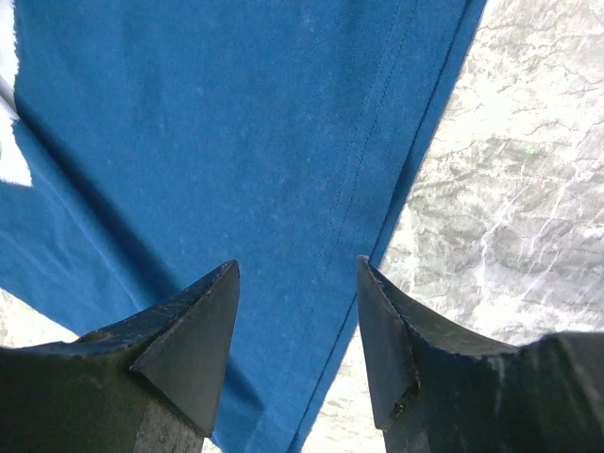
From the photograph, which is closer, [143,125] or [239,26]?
[239,26]

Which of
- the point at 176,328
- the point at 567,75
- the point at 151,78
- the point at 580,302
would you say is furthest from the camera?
the point at 151,78

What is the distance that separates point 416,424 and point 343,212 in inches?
5.11

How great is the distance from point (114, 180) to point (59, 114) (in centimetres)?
5.7

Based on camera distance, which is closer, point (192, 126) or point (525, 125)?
point (525, 125)

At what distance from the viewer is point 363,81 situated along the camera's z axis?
0.541 feet

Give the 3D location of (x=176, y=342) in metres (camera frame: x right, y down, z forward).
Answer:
(-0.029, 0.026, 0.082)

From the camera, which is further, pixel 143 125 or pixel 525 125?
pixel 143 125

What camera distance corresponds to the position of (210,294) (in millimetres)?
108

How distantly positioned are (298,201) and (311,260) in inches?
1.32

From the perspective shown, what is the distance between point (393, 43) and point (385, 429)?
5.65 inches

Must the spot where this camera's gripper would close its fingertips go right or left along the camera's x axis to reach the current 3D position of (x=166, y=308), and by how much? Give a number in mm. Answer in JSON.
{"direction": "left", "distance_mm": 32}

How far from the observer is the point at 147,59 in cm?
20.3

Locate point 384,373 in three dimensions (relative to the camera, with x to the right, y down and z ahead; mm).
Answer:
(19, 37, 92)

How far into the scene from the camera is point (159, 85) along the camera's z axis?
0.206 metres

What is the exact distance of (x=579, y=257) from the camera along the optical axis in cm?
15.6

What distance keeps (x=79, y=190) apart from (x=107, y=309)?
0.317 ft

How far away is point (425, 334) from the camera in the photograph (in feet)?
0.254

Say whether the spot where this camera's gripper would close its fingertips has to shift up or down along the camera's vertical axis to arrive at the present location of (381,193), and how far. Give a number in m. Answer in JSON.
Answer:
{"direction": "up", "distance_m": 0.033}

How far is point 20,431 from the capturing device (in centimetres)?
4.4

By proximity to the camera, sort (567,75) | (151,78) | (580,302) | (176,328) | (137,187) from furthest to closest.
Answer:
(137,187)
(151,78)
(580,302)
(567,75)
(176,328)

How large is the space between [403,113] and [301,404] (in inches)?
7.54

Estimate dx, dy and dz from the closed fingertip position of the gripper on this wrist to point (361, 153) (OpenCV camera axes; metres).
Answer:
(0.030, -0.052, 0.026)

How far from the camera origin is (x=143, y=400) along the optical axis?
2.63 inches

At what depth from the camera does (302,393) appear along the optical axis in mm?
240

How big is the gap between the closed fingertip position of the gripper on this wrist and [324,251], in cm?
5.3

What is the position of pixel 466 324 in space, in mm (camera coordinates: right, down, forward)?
(79, 50, 185)
